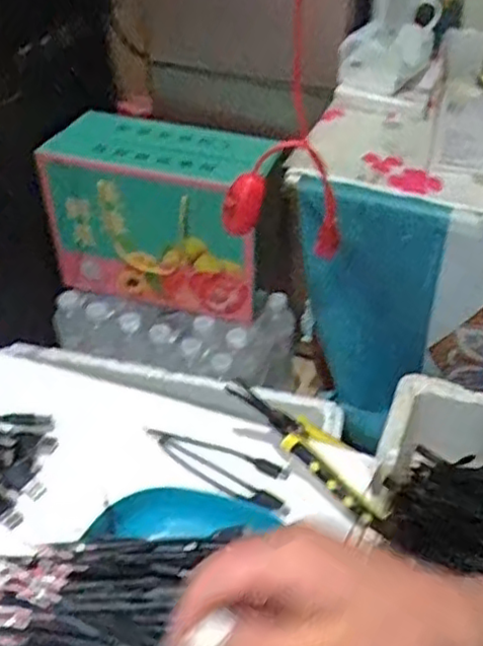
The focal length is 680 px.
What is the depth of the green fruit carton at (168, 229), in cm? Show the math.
Edges: (44, 201), (254, 233)
Actual size ≈ 33.0 cm
Size in the image = √((254 - 44)² + (233 - 201)²) = 212 px
Depth = focal length · actual size / size in the image = 680 · 33.0 / 212 = 105.8 cm
